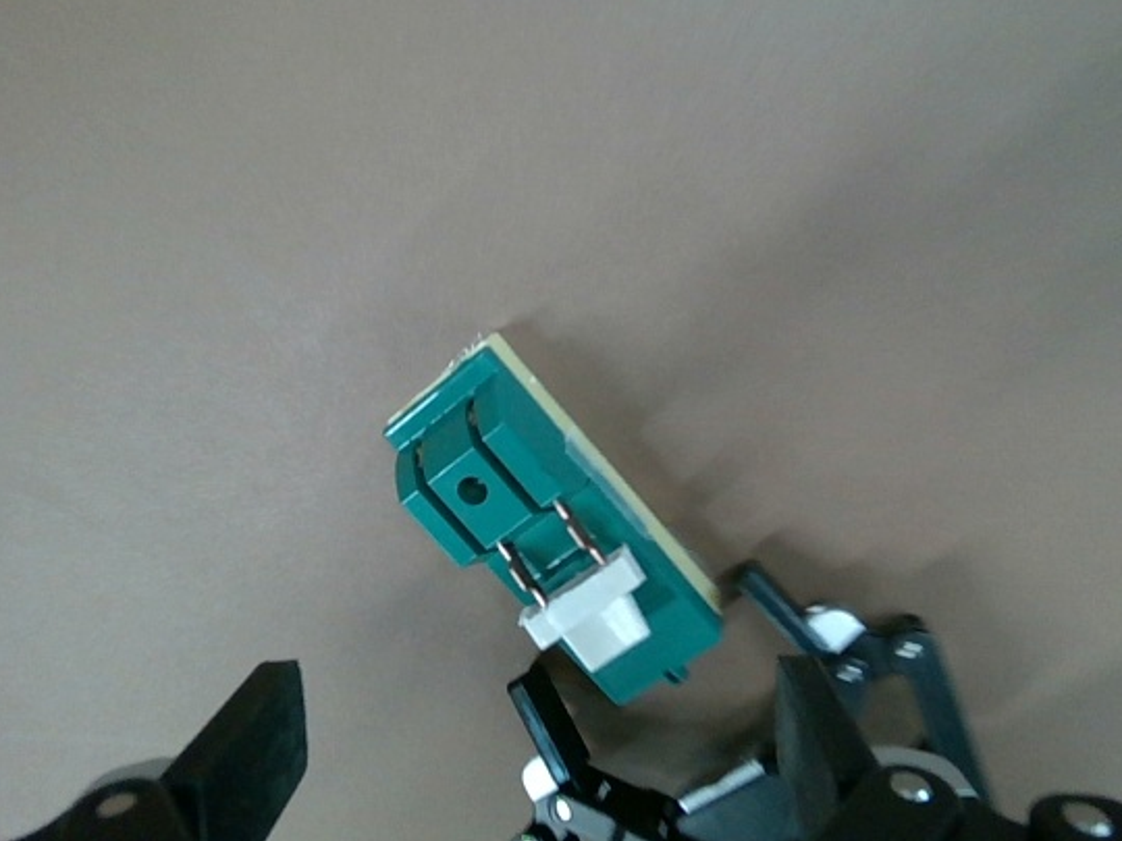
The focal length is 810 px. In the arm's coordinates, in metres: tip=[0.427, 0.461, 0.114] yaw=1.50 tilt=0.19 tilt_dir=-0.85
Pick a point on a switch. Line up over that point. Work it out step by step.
Switch: pixel (549, 522)
Going straight down, the gripper lands at: (592, 510)
Error right in the image ~ -0.014 m
Error up in the image ~ -0.004 m
Image right, in the arm's axes = (cos(yaw), sin(yaw)) = (cos(1.50), sin(1.50)) = (0.071, 0.997)
Image up, in the arm's axes = (-sin(yaw), cos(yaw)) = (-0.997, 0.071)
Move = error right * image right + error up * image up = -0.014 * (0.071, 0.997) + (-0.004) * (-0.997, 0.071) = (0.003, -0.014) m
Goal = tip + move = (0.427, 0.461) + (0.003, -0.014) = (0.430, 0.447) m
Length of the move = sqrt(0.003**2 + (-0.014)**2) = 0.014 m
Lined up before the move (within 0.02 m)? 0.014 < 0.02, so yes
